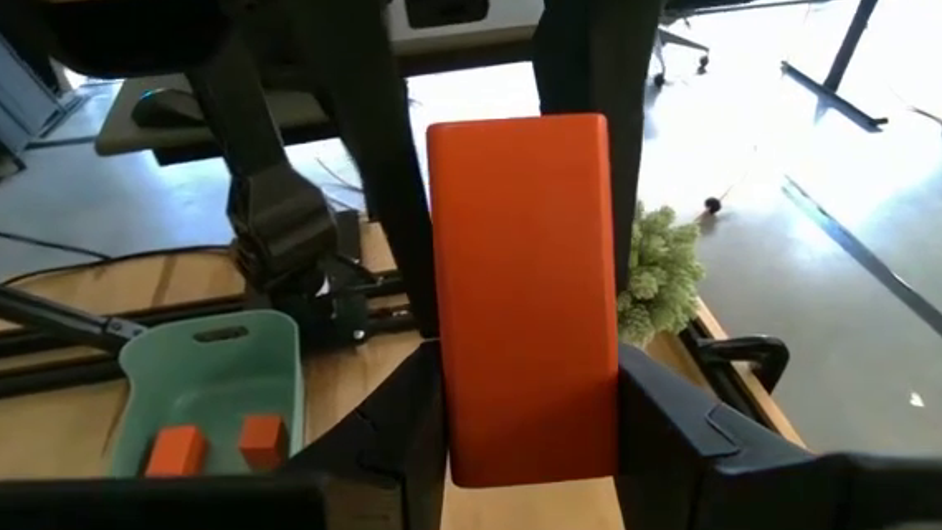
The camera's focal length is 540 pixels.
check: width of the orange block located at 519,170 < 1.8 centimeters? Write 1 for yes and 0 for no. 0
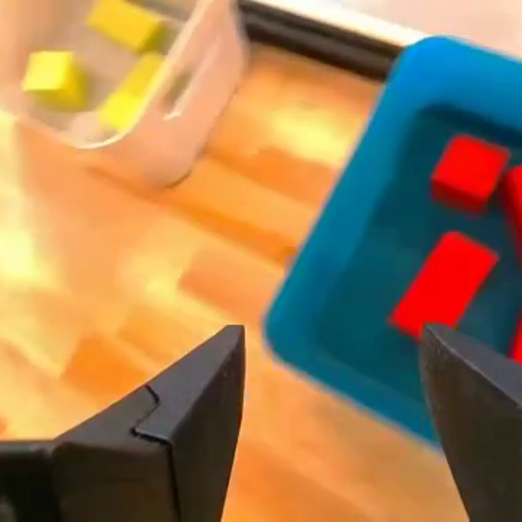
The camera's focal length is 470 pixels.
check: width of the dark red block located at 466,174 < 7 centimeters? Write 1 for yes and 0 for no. 1
